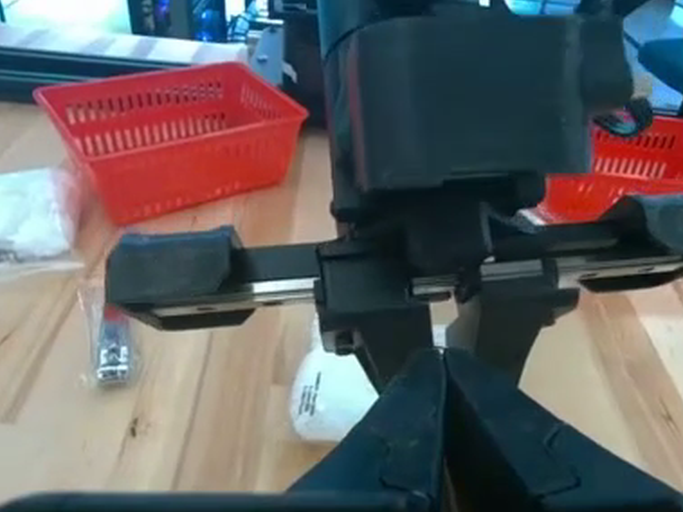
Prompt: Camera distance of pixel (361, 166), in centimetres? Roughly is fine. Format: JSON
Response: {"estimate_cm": 12}

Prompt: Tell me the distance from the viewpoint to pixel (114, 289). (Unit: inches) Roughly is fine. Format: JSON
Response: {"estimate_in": 6}

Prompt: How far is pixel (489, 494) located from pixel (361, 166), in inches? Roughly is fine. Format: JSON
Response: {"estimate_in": 3}

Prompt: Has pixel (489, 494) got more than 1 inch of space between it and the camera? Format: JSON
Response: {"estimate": true}

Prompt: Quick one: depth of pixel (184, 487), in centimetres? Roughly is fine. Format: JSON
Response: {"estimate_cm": 25}

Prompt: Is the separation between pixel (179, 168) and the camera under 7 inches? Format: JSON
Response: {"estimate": false}

